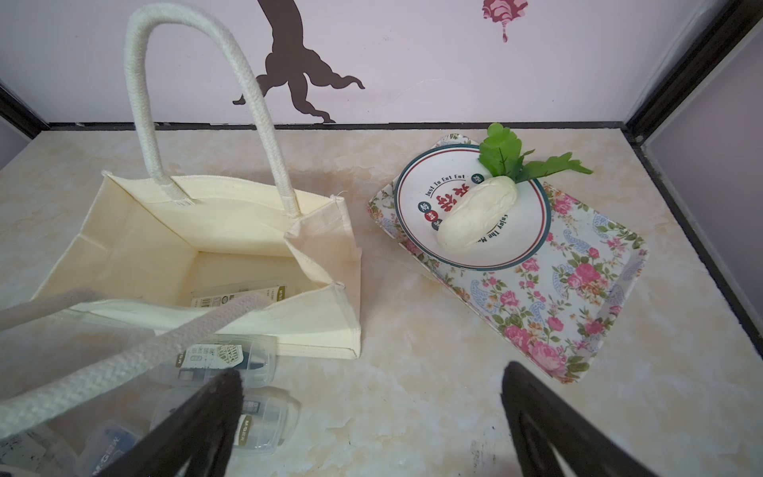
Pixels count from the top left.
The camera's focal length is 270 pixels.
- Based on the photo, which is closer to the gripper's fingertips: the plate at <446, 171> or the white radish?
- The white radish
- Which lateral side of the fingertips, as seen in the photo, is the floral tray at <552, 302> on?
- Right
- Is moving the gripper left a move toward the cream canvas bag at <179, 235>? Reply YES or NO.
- YES
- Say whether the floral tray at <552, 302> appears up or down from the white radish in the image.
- Down
